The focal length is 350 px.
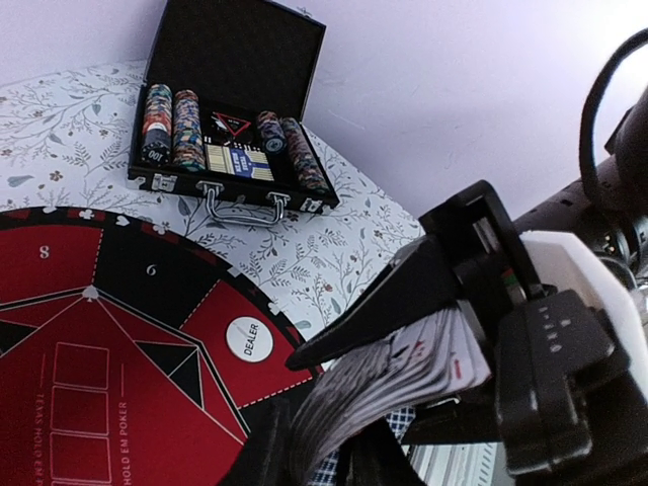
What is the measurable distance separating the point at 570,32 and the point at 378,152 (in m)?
0.469

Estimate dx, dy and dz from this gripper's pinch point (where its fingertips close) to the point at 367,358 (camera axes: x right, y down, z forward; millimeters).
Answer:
(14, -15, 6)

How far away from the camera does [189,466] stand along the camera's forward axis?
0.213 meters

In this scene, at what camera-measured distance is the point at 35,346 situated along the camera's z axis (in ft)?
0.656

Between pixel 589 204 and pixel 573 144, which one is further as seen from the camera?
pixel 573 144

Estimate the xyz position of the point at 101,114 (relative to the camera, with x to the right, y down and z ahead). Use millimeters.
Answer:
(-313, -177, 403)

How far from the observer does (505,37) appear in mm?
490

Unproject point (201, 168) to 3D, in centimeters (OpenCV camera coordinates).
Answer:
(-14.1, -8.3, 38.7)

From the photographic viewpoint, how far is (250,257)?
1.285ft

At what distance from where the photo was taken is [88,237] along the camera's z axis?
28.8 centimetres

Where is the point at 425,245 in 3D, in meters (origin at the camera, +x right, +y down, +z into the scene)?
(0.035, 0.002, 0.113)

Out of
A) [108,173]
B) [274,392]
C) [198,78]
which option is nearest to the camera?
[274,392]

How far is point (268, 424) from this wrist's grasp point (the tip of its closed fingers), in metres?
0.022

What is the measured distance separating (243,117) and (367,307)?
497 mm

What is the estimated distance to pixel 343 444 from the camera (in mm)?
68

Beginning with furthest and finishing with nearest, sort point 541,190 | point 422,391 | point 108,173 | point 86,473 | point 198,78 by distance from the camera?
1. point 541,190
2. point 198,78
3. point 108,173
4. point 86,473
5. point 422,391

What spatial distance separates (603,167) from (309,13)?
2.215 ft

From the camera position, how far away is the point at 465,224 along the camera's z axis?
0.378 ft

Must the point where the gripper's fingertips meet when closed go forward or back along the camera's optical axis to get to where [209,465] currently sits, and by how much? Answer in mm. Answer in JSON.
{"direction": "forward", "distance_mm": 127}

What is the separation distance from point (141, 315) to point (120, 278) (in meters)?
0.042

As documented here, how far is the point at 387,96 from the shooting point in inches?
25.57

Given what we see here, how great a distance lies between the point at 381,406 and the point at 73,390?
0.823 ft

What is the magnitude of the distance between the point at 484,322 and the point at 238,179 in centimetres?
36.2

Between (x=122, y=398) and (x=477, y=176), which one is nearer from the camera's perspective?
(x=122, y=398)

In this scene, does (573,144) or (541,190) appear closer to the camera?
(573,144)

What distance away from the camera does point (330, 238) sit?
493 millimetres

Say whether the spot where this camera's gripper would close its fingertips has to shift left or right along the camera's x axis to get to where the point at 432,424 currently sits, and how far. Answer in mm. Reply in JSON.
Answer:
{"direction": "right", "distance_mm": 42}
